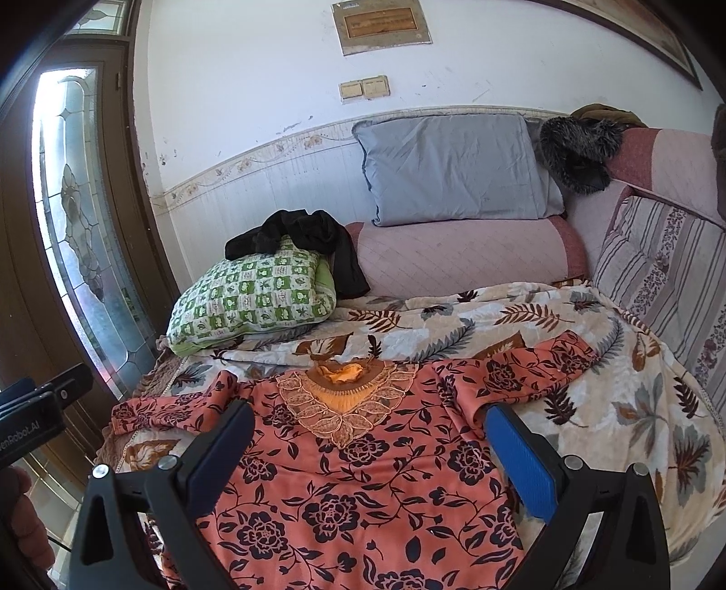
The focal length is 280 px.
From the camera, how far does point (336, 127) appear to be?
812mm

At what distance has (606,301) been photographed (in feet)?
1.829

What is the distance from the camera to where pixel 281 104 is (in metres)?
0.775

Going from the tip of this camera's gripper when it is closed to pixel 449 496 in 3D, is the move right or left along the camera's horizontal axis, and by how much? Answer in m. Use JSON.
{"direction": "right", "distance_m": 0.104}

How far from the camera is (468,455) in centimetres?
34.1

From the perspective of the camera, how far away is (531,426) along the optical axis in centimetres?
35.9

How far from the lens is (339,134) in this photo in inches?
32.48

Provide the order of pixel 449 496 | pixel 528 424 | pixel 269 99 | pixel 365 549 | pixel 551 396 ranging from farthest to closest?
pixel 269 99 > pixel 551 396 > pixel 528 424 > pixel 449 496 > pixel 365 549

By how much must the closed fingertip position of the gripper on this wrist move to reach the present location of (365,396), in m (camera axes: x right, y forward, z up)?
(-0.005, 0.362, -0.102)

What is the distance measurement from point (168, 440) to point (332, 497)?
1.271 feet

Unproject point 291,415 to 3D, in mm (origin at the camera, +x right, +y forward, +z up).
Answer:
(-138, 469, -172)

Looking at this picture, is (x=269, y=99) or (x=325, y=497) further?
(x=269, y=99)

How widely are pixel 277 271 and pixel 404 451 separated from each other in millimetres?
534

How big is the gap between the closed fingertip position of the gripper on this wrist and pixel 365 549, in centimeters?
26.0

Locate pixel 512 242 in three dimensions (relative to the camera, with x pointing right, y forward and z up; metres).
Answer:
(0.413, 0.700, 0.222)

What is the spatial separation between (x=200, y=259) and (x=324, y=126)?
32.85 inches

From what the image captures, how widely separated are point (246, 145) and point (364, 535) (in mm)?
1214

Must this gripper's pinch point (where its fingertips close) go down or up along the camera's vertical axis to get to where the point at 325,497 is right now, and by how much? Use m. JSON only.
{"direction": "down", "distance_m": 0.198}

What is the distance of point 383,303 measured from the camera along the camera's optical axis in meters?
0.762

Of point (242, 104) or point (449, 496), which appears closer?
point (449, 496)

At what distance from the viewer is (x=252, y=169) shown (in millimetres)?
913

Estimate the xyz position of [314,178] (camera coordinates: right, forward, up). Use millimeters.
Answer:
(-195, 917, 518)

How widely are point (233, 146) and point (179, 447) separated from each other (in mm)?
1064

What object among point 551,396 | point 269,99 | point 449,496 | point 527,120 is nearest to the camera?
point 449,496

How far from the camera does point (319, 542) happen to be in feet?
0.843

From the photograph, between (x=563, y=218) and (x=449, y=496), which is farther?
(x=563, y=218)

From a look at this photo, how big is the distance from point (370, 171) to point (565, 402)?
811mm
